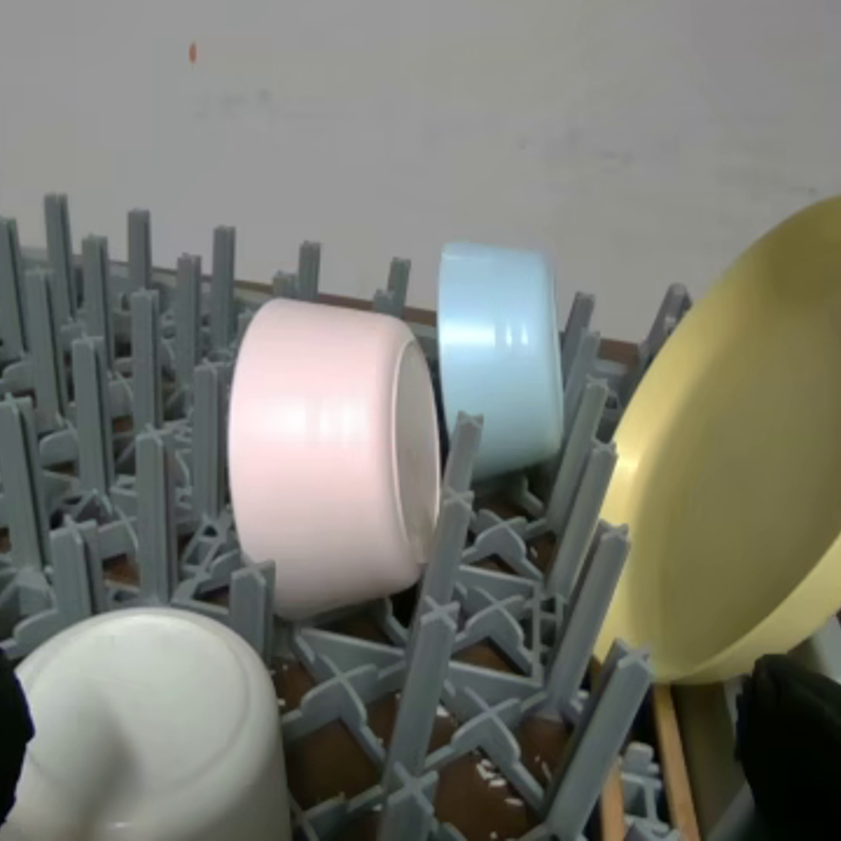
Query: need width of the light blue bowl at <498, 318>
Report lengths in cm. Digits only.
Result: 5.1
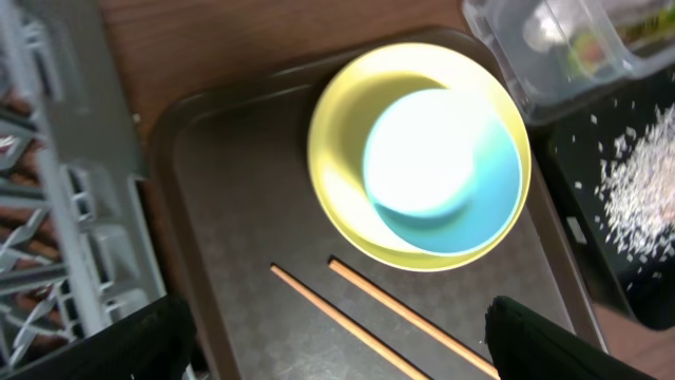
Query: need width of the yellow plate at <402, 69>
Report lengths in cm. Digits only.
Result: 18.5
